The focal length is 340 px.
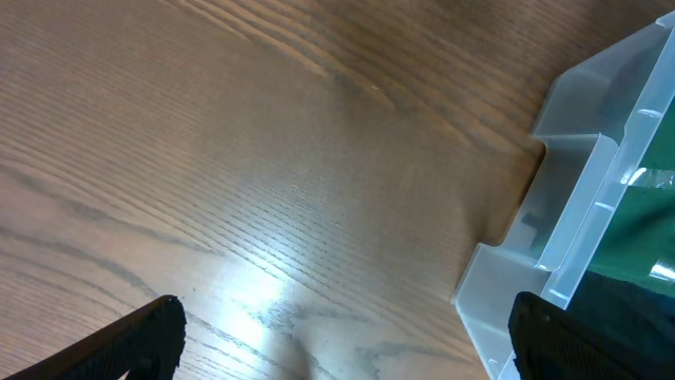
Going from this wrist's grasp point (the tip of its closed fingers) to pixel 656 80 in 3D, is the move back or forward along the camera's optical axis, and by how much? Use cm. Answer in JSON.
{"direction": "forward", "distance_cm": 7.1}

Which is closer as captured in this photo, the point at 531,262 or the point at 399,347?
the point at 531,262

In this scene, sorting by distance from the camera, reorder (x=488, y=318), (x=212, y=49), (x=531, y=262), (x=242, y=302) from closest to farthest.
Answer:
(x=531, y=262) < (x=488, y=318) < (x=212, y=49) < (x=242, y=302)

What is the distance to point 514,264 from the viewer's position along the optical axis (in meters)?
0.249

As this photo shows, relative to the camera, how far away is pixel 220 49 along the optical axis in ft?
0.953

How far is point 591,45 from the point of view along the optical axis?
29.5 centimetres

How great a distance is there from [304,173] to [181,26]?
16.1 centimetres

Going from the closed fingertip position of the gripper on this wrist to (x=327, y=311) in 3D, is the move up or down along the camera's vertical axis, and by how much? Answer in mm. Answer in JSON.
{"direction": "down", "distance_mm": 78}

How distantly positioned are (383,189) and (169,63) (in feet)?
0.702

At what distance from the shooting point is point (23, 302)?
309 mm

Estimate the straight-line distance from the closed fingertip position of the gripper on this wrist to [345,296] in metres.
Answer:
0.227

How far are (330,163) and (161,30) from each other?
18.2cm

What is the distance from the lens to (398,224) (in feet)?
1.011

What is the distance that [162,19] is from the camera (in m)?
0.287

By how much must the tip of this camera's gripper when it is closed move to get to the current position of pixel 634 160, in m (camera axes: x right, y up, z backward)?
(0.152, 0.049, -0.078)

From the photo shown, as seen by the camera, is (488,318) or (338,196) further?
(338,196)

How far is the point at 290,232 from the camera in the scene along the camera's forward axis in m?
0.307

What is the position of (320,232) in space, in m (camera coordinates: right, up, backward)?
(-0.017, -0.038, -0.308)

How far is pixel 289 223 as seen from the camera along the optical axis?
0.306 meters

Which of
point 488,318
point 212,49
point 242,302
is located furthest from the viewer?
point 242,302

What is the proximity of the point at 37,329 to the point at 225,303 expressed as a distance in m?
0.175

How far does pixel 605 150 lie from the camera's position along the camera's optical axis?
0.643 ft

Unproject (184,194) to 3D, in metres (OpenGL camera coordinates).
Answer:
(-0.137, -0.004, -0.302)

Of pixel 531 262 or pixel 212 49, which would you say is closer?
pixel 531 262

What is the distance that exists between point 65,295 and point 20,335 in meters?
0.057

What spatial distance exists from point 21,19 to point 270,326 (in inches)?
13.31

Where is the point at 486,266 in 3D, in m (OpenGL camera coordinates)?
(0.123, -0.063, -0.284)
